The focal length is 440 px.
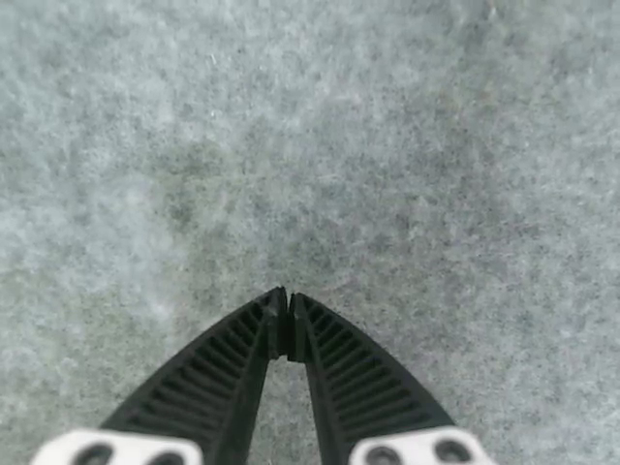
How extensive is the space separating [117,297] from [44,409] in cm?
4.0

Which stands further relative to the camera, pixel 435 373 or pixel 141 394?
pixel 435 373

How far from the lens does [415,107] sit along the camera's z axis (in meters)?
0.131

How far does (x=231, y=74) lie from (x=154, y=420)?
9.0cm

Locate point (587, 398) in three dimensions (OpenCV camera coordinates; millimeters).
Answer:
(96, 58, 150)

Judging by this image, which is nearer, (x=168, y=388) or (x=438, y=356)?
(x=168, y=388)

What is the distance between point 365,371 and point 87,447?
0.181ft

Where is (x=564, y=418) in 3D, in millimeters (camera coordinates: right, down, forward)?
(88, 65, 150)

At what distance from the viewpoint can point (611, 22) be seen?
0.445ft

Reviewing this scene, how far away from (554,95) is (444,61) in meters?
0.037

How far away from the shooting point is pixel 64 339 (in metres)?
0.127

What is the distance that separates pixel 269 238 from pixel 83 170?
5.5 centimetres

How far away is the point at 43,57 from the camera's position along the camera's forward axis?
0.118m

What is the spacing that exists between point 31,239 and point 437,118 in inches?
4.78

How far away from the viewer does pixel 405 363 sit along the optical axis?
0.140 metres

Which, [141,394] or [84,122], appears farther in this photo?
[84,122]

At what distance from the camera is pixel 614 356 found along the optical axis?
149 millimetres

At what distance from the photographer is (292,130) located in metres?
0.127

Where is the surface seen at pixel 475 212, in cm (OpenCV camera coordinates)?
(5.3, -0.5, 13.7)

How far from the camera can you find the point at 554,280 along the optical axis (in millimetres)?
143

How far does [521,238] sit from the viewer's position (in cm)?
14.0
